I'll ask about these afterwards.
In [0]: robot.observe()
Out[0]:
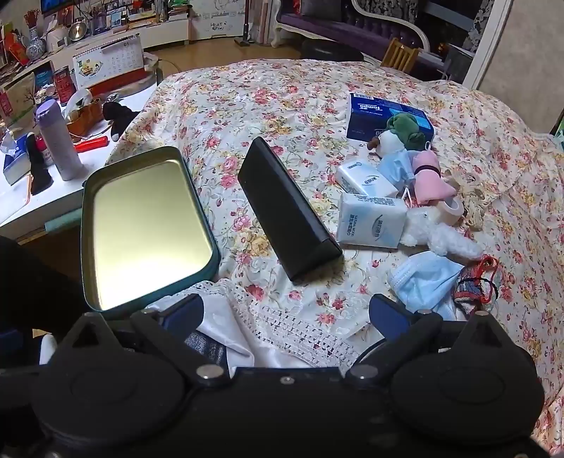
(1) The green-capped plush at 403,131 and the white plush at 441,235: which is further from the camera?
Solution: the green-capped plush
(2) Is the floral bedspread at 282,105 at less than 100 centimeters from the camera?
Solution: yes
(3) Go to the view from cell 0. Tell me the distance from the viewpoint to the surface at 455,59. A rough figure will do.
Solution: 91 centimeters
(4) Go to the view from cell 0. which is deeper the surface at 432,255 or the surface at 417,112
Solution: the surface at 417,112
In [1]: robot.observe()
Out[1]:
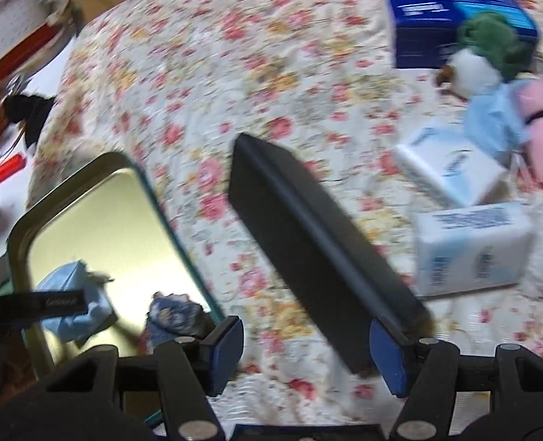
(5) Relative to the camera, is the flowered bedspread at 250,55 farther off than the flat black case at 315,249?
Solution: yes
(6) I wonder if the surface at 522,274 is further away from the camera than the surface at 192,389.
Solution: yes
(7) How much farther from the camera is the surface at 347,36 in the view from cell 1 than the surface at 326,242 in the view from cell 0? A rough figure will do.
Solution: 13 centimeters
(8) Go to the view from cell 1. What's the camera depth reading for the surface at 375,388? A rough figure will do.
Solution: 22 centimeters
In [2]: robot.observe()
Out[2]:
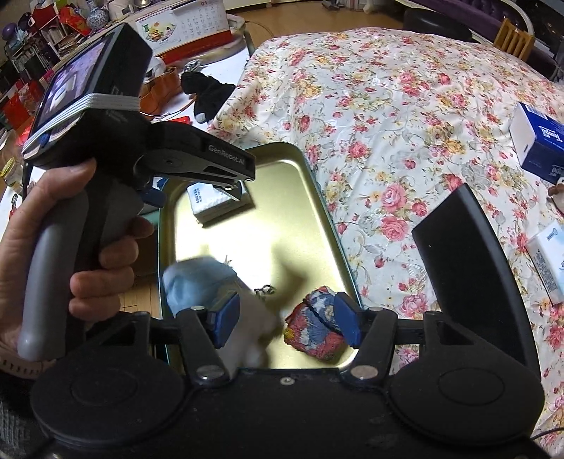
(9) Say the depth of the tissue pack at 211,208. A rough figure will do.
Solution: 31 centimeters
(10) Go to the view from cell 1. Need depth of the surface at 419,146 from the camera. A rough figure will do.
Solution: 24 centimeters
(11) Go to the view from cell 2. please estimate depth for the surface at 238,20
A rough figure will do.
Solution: 71 centimeters
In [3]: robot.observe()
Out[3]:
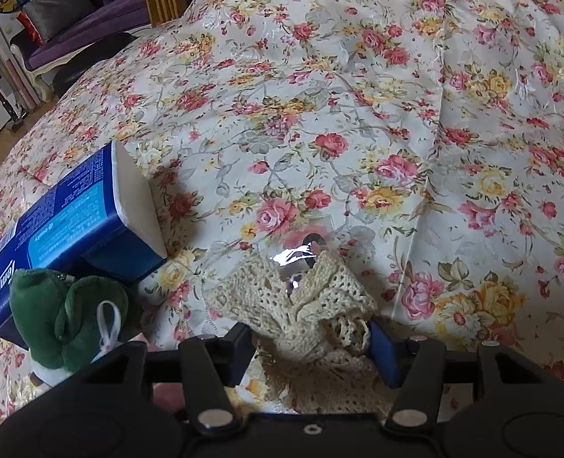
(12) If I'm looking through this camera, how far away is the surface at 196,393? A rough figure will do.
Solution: 6 centimeters
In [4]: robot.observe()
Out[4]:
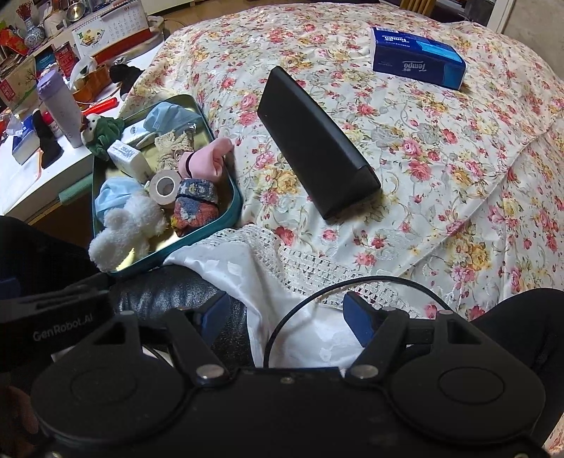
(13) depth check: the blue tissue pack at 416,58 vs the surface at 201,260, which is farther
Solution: the blue tissue pack at 416,58
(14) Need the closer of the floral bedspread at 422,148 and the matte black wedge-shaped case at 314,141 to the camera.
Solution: the matte black wedge-shaped case
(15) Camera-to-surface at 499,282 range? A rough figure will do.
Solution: 19 centimeters
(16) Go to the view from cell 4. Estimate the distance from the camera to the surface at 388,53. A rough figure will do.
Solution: 31 centimeters
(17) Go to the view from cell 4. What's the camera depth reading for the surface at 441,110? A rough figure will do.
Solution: 29 centimeters
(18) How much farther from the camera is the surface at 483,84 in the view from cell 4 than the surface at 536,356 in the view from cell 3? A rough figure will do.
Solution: 23 centimeters
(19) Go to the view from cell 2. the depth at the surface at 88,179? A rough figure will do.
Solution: 10 centimeters
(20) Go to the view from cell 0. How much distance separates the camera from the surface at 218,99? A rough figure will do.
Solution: 49 centimeters
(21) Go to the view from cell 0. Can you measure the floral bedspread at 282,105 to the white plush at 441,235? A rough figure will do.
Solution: 37 centimeters
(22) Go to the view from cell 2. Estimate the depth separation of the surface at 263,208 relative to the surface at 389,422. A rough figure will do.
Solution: 29 centimeters
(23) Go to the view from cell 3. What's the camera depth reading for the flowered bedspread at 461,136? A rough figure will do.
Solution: 22 centimeters
